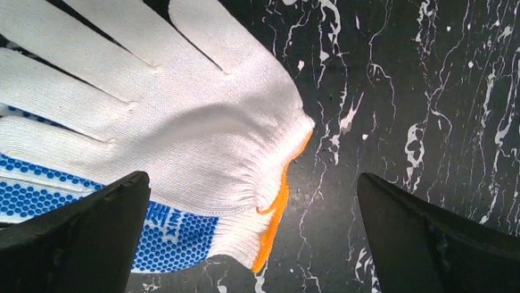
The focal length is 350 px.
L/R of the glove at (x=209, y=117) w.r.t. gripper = left
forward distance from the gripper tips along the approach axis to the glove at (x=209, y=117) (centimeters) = 7.3
